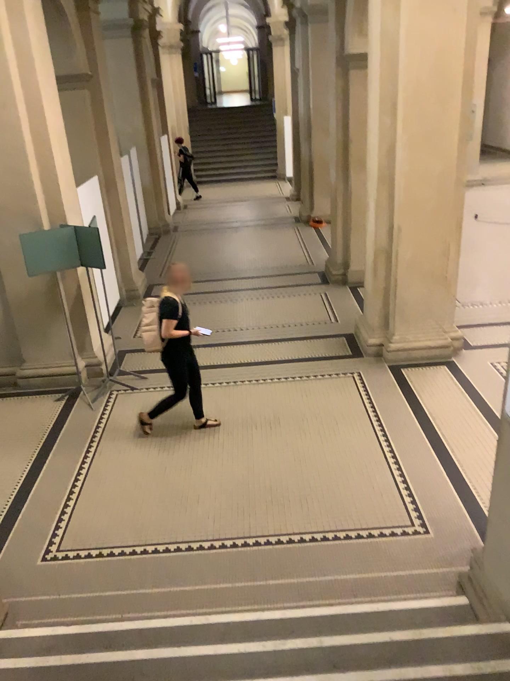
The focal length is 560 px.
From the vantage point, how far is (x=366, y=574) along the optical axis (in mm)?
3652

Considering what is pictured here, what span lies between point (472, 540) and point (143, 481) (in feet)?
8.35

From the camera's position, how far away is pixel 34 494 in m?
4.58

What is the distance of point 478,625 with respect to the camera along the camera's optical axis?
2975 mm

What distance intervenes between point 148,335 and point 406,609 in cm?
283

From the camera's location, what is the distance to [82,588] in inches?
146

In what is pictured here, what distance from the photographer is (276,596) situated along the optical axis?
349 cm

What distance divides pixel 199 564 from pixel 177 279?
226cm

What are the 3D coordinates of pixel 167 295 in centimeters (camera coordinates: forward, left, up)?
(477, 73, 32)

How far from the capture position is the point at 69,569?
3846mm

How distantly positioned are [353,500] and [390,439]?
0.87 m

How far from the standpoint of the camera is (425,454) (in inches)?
187

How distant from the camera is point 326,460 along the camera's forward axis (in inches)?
188

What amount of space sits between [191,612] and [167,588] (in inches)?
13.8

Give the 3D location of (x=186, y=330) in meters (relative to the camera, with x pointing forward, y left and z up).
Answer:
(4.82, 0.58, 0.03)

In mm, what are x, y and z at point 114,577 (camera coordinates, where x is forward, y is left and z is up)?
(3771, 932, -1628)

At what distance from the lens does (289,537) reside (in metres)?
4.01
